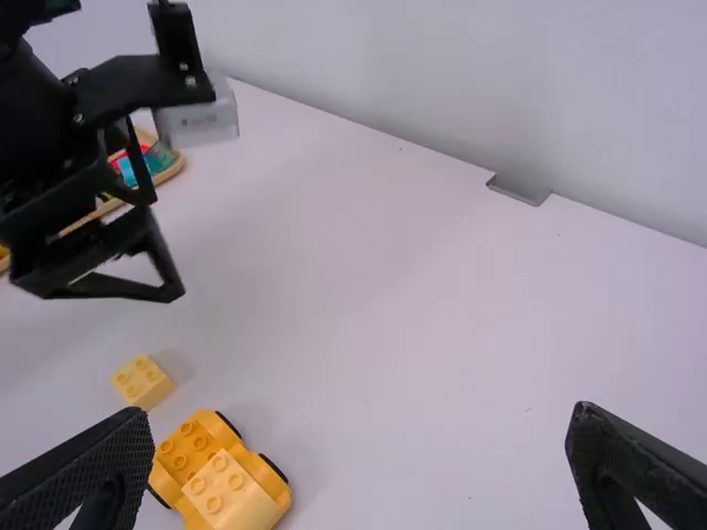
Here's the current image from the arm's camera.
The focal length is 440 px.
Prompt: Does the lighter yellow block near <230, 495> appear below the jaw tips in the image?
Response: Yes

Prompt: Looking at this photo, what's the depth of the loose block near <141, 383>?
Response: 12.9 inches

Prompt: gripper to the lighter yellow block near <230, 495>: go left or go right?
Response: Left

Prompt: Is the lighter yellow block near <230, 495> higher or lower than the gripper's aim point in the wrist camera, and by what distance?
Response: Down: 6.0 inches

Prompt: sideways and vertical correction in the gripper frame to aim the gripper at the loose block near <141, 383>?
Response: Left: 6.4 inches, then down: 5.8 inches

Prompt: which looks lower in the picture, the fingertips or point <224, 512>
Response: Point <224, 512>

